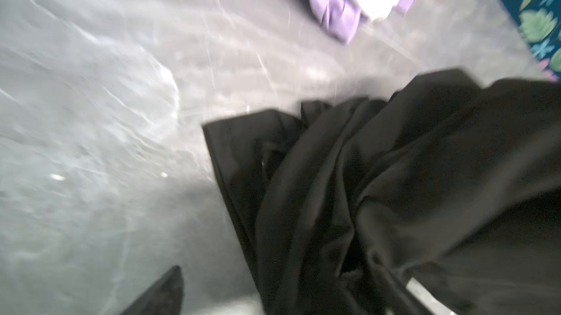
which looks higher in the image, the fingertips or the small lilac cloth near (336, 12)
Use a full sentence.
The small lilac cloth near (336, 12) is higher in the image.
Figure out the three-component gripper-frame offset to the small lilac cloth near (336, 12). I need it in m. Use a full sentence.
The three-part move needed to put the fingertips on the small lilac cloth near (336, 12) is 0.071 m right, 0.124 m up and 0.237 m forward.
